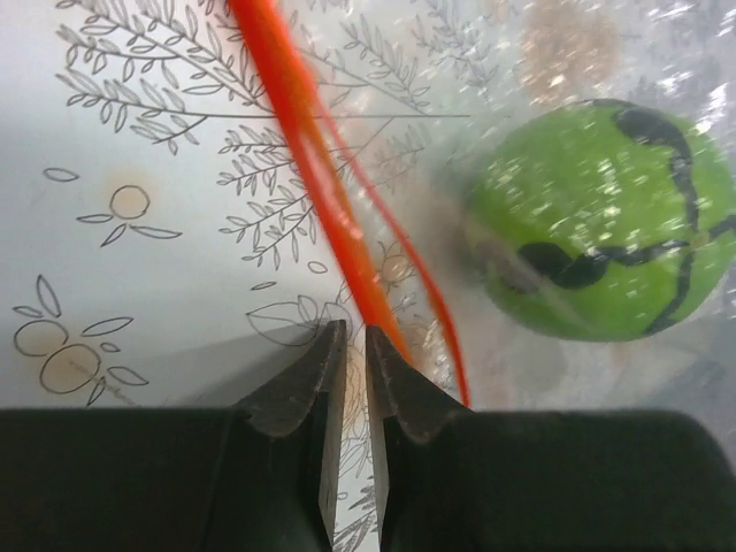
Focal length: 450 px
[request] how much to nudge the hand left or right for the green ball located at 606,196
Use a full sentence.
[reply] With respect to the gripper tips, the lateral displacement of the green ball located at 606,196 is 7.2 cm to the right.
[request] In the direction the fingers point, how far is the green ball located at 606,196 ahead of the jaws? Use a full sentence.
[reply] The forward offset of the green ball located at 606,196 from the gripper's fingertips along the gripper's pointing direction is 2.0 cm.
